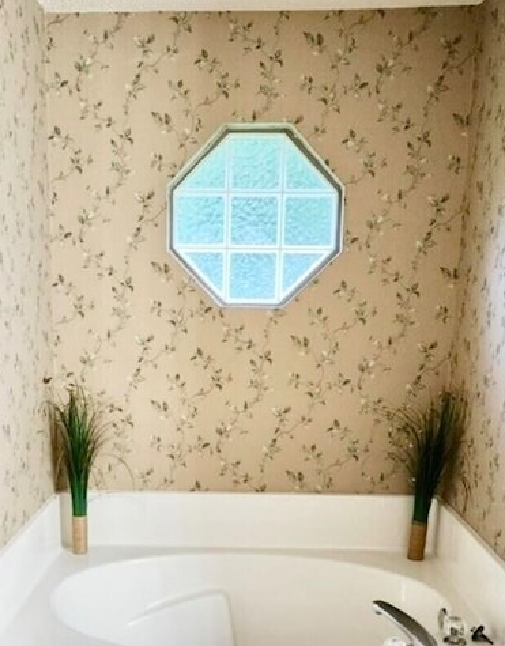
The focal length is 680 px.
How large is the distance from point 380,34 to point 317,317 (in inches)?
37.1

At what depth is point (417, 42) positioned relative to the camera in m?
2.39

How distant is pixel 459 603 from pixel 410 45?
1795 millimetres

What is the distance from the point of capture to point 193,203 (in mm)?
2400

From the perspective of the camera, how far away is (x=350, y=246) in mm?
2410

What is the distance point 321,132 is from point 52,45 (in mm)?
948

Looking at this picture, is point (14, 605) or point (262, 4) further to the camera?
point (262, 4)

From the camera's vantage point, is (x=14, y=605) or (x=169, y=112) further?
(x=169, y=112)

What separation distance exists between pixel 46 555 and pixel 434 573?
51.4 inches

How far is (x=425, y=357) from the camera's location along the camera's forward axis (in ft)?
7.98

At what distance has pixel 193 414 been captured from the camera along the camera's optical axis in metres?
2.42

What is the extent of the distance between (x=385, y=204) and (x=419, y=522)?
1.10 metres

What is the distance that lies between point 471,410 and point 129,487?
1207mm

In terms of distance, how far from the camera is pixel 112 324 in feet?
7.86

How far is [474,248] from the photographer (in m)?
2.29

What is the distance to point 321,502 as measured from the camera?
2414mm

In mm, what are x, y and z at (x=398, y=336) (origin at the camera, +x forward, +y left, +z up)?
(2427, -506, -53)

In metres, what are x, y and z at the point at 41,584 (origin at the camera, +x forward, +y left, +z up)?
(2.02, 0.66, -0.82)

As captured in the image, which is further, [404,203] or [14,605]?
[404,203]

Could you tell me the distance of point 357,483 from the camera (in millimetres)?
2441

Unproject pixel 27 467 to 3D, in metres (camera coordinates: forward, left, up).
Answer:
(2.07, 0.71, -0.45)
